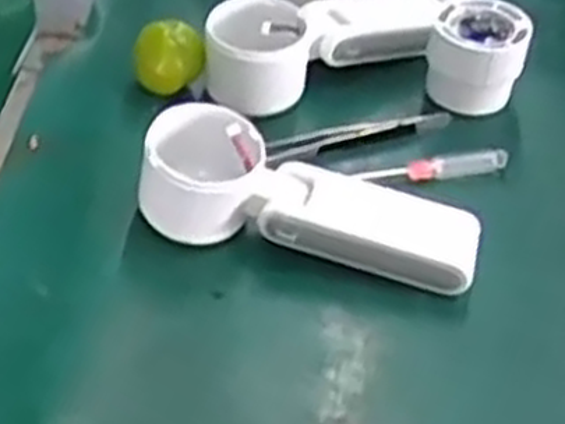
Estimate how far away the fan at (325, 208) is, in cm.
51.0
